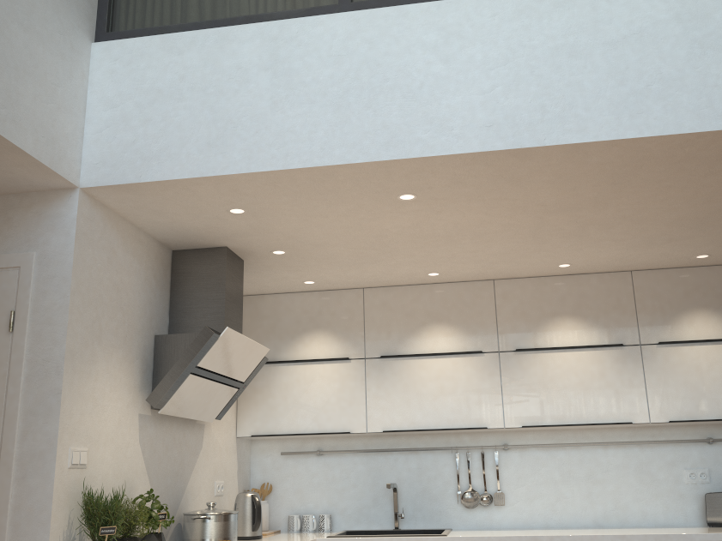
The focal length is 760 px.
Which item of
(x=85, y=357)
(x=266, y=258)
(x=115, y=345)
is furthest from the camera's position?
(x=266, y=258)

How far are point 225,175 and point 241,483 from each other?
8.58 feet

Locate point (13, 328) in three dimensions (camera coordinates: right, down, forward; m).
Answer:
(-1.42, 0.24, 3.13)

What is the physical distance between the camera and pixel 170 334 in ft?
12.7

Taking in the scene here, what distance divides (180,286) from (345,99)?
1.54m

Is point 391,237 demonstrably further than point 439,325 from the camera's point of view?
No

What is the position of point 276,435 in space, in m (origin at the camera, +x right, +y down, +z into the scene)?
(-0.55, 1.06, 4.92)

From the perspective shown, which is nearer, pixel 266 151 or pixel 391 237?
pixel 266 151

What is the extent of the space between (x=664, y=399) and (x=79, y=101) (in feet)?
11.9

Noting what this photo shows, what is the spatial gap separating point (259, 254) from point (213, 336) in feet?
2.38

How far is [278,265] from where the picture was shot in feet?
14.8

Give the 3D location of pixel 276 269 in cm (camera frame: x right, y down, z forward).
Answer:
(-51, -1, 459)

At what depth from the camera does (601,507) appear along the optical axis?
4.78m

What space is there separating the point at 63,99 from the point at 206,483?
92.4 inches

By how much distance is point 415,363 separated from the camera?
489 cm

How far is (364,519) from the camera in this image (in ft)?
16.5

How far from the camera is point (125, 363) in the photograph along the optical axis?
140 inches

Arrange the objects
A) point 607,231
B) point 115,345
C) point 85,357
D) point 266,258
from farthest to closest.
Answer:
1. point 266,258
2. point 607,231
3. point 115,345
4. point 85,357

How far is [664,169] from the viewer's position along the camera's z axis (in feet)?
10.4

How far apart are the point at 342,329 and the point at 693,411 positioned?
2.20 m

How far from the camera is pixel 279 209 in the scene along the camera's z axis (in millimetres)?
3562

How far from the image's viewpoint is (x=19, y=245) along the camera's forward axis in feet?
10.6
